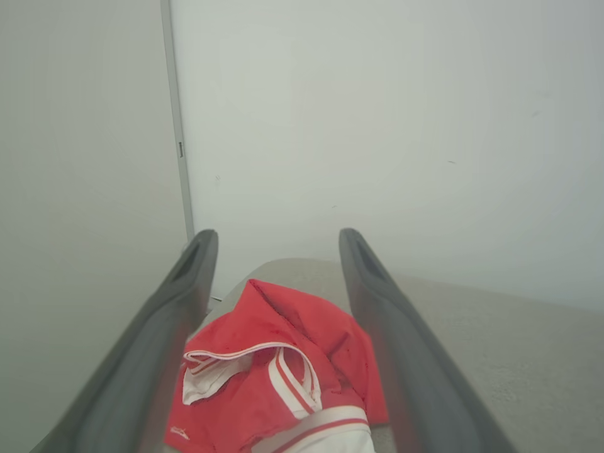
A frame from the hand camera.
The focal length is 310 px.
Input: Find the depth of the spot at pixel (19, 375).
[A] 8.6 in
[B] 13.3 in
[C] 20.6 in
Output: C
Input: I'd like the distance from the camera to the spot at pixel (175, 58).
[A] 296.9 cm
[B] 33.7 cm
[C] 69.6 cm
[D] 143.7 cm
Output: C
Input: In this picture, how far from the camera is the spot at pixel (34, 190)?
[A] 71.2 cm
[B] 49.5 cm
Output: B
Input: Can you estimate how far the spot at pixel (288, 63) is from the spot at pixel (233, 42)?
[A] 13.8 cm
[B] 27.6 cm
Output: A
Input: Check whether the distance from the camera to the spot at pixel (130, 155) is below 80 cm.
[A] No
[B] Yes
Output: B
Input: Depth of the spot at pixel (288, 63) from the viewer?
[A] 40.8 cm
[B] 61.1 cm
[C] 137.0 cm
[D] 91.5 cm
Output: B
